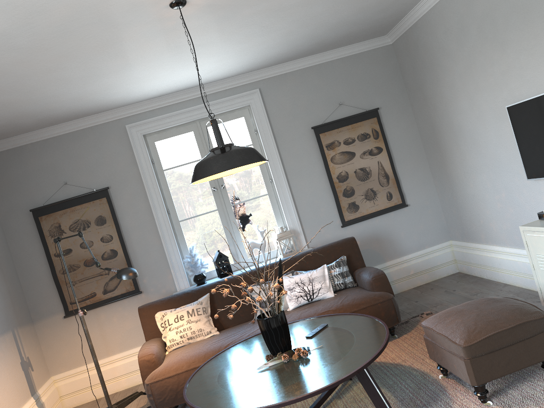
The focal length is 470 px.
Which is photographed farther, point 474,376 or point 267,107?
point 267,107

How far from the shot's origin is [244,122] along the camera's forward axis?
5059mm

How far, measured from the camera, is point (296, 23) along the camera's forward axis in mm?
3881

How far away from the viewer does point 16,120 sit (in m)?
4.17

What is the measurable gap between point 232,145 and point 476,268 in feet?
10.7

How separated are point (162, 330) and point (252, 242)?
4.10 ft

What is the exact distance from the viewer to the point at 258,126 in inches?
198

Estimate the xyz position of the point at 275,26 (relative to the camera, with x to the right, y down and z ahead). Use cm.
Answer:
(3, -141, 380)

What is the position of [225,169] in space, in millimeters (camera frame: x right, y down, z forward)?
(-261, -176, 2649)

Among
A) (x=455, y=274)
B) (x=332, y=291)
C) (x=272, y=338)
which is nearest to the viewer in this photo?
(x=272, y=338)

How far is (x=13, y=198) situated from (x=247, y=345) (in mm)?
2960

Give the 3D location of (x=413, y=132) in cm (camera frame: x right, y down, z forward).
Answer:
(158, -76, 526)

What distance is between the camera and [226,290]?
9.23ft

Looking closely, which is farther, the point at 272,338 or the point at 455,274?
the point at 455,274

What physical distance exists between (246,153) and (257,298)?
2.85 feet

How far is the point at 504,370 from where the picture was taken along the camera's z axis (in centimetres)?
255

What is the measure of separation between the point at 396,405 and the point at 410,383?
0.89ft

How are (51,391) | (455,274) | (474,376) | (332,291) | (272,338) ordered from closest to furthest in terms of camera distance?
(474,376) < (272,338) < (332,291) < (51,391) < (455,274)

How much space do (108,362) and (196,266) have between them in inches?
51.5

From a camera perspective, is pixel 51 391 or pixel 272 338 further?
pixel 51 391

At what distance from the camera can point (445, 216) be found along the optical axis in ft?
17.2

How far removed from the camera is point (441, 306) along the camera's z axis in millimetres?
4341

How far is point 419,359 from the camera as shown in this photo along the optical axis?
3.38 metres
